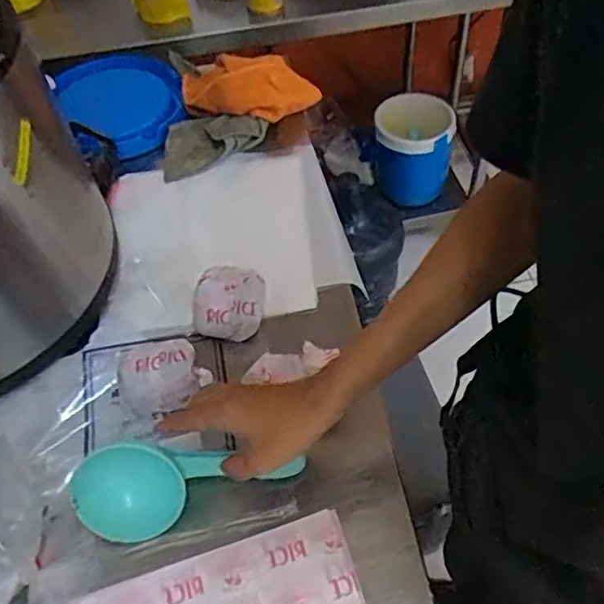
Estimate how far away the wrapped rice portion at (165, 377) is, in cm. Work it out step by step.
Edges: (117, 377), (212, 377)
True size ≈ 9.9 cm
Apparent size = 212 - 117 = 95 px
Focal length ≈ 610 px
Depth = focal length · true size / apparent size = 610 · 9.9 / 95 = 63.6 cm
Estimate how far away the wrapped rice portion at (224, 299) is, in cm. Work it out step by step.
Edges: (230, 265), (230, 341)
True size ≈ 8.5 cm
Apparent size = 341 - 265 = 76 px
Depth = focal length · true size / apparent size = 610 · 8.5 / 76 = 68.2 cm
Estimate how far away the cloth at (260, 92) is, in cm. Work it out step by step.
Edges: (181, 88), (319, 89)
True size ≈ 20.9 cm
Apparent size = √((319 - 181)² + (89 - 88)²) = 138 px
Depth = focal length · true size / apparent size = 610 · 20.9 / 138 = 92.4 cm
